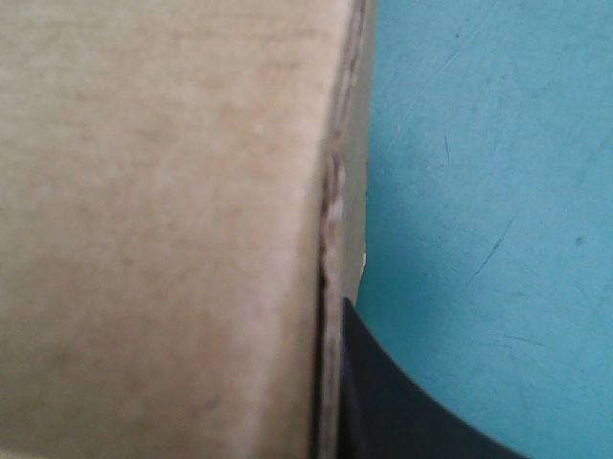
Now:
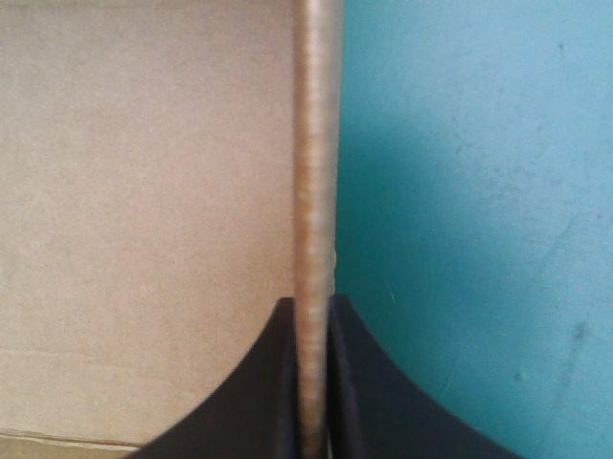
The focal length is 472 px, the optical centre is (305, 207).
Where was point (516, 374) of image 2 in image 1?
[578, 234]
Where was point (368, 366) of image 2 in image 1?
on the gripper
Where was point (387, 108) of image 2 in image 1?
out of view
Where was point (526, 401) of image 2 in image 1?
[584, 263]
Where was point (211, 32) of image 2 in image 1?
out of view
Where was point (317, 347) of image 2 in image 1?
moved
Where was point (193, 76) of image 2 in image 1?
out of view
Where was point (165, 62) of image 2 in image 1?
out of view
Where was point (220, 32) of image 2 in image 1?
out of view
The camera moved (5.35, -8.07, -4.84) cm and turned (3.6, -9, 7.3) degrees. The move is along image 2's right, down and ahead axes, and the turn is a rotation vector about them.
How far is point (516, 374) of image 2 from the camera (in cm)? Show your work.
Same point in image 1: (578, 234)
Lens distortion: small
With the camera's turn undone = (578, 234) rotated by (-3.6, 9, -7.3) degrees = (692, 224)
Disparity in x = 692 − 516 = 176 px
Pixels from centre = 692 − 305 = 387 px
Depth = (focal length × move right − pixels from centre × move ahead) ÷ disparity = (472 × 5.35 − 387 × (-4.84)) ÷ 176 = (2525.2 − (-1873.08)) ÷ 176 = 4398.28 ÷ 176 = 25.0 cm
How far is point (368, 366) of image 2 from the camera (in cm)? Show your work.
Same point in image 1: it moves with the camera, so can't triangulate
Estimated depth ≈ 8.5 cm
